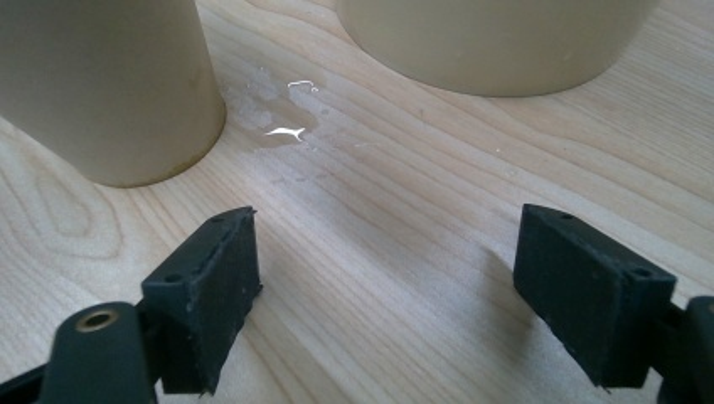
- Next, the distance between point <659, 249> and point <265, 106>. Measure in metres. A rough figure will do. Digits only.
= 0.14
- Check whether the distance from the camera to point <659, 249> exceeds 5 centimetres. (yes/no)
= Yes
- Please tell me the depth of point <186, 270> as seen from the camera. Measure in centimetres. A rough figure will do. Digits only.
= 6
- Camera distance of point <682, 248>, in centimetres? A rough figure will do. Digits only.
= 11
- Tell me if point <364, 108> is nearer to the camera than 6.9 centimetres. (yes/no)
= No
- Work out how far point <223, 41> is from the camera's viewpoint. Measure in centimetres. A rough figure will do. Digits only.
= 15
